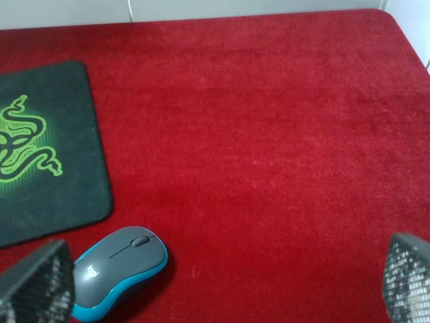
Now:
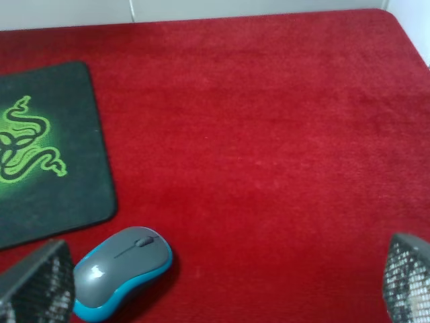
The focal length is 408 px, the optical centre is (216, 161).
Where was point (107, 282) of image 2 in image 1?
[102, 282]
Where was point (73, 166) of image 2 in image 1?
[69, 166]
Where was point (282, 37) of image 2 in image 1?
[280, 37]
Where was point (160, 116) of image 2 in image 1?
[157, 116]
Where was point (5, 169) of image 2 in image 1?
[1, 169]
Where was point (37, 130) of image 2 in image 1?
[34, 130]
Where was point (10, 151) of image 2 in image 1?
[6, 151]
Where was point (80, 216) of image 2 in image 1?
[76, 215]
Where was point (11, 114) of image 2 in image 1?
[7, 113]
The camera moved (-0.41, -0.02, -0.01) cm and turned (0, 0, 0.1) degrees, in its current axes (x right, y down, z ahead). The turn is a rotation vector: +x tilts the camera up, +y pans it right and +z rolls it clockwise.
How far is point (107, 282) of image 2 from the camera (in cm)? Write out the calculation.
Same point in image 1: (102, 282)
Lens distortion: small
Without the rotation = (102, 282) rotated by (0, 0, -0.1) degrees = (102, 282)
Disparity in x = 102 - 107 = -5 px, too small to triangulate
Depth by eye: about 34.0 cm
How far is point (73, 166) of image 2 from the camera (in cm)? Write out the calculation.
Same point in image 1: (69, 166)
Lens distortion: small
Without the rotation = (69, 166) rotated by (0, 0, -0.1) degrees = (69, 166)
Disparity in x = 69 - 73 = -4 px, too small to triangulate
Depth by eye: about 46.0 cm
